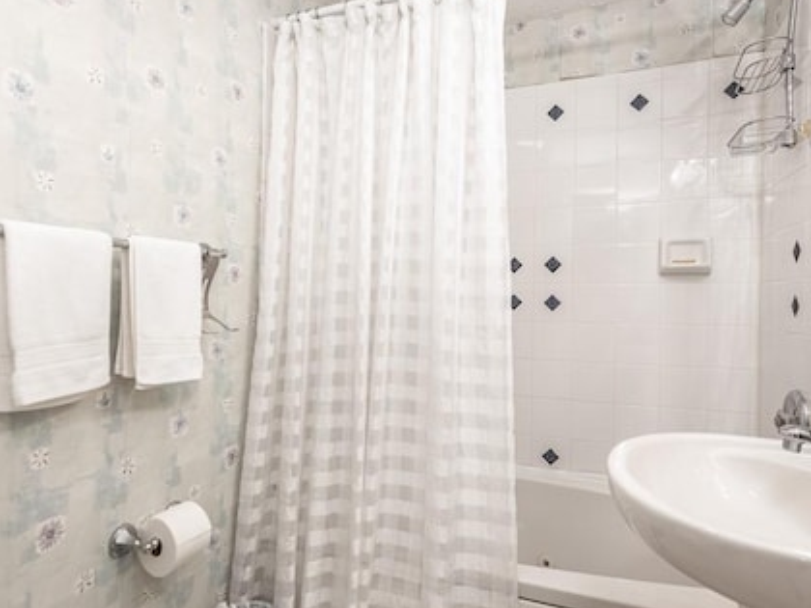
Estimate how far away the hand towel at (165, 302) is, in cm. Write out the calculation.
Opposite edges: (159, 237), (159, 386)
Real size ≈ 33.4 cm
Size in pixels = 386 - 237 = 149 px
Focal length ≈ 490 px
Distance from the camera = focal length × real size / size in pixels = 490 × 33.4 / 149 = 109.8 cm
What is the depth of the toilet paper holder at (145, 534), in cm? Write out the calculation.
Opposite edges: (108, 539), (190, 539)
Real size ≈ 18.6 cm
Size in pixels = 190 - 108 = 82 px
Distance from the camera = focal length × real size / size in pixels = 490 × 18.6 / 82 = 111.1 cm
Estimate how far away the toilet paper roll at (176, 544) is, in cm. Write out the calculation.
Opposite edges: (138, 561), (208, 514)
Real size ≈ 19.4 cm
Size in pixels = √((208 - 138)² + (561 - 514)²) = 84 px
Distance from the camera = focal length × real size / size in pixels = 490 × 19.4 / 84 = 113.2 cm
